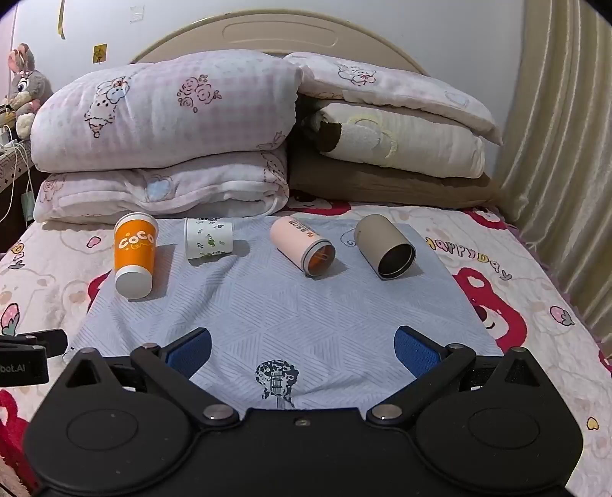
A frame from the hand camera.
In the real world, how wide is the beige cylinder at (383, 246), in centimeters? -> 7.4 cm
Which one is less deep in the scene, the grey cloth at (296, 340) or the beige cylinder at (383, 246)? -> the grey cloth
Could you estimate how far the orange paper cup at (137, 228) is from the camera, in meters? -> 0.415 m
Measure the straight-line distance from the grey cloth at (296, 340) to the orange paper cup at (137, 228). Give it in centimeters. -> 31.5 cm
